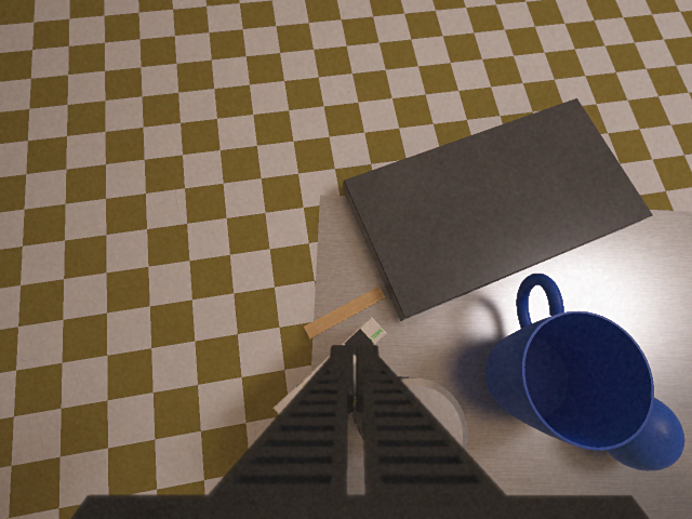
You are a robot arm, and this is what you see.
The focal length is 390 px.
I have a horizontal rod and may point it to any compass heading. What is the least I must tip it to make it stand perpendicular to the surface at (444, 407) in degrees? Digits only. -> 89
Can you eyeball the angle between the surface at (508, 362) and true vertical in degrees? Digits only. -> 4
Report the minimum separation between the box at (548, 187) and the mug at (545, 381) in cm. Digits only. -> 1.5
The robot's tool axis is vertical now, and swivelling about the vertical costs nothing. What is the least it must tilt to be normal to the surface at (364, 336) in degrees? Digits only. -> 0
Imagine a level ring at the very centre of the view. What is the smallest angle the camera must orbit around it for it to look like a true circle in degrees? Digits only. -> 16
